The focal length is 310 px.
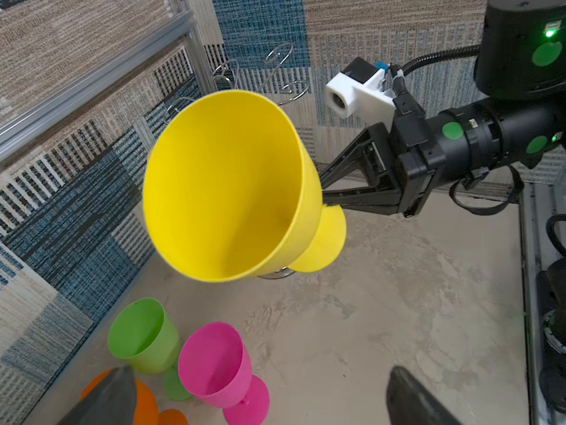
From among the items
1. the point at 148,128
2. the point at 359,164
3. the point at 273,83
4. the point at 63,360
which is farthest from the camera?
the point at 273,83

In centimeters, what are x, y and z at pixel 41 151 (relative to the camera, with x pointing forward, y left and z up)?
(50.5, 41.6, 9.7)

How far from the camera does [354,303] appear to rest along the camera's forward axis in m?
0.580

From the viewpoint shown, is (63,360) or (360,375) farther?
(63,360)

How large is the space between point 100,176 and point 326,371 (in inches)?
21.57

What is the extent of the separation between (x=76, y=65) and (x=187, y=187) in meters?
0.526

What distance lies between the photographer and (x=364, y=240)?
669 millimetres

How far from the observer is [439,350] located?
50.5cm

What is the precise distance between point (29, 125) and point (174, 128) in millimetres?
437

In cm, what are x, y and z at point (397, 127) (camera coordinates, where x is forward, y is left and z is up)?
(25.1, -8.8, 6.3)

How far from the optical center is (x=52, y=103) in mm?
456

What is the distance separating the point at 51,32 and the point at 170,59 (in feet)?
0.884

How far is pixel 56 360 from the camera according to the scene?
0.585 m

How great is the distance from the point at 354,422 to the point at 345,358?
84 millimetres

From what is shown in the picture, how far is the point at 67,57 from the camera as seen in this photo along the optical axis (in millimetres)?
512

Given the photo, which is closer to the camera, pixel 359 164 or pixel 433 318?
pixel 359 164

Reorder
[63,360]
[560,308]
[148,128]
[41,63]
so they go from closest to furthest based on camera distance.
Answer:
[560,308] < [41,63] < [63,360] < [148,128]

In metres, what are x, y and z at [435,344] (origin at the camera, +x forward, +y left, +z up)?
(0.513, -0.236, -0.192)

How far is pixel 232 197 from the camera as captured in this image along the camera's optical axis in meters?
0.196

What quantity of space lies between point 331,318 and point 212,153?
0.459 m

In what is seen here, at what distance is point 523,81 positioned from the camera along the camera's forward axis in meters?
0.233

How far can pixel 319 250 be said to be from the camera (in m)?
0.277

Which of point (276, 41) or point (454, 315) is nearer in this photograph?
point (454, 315)
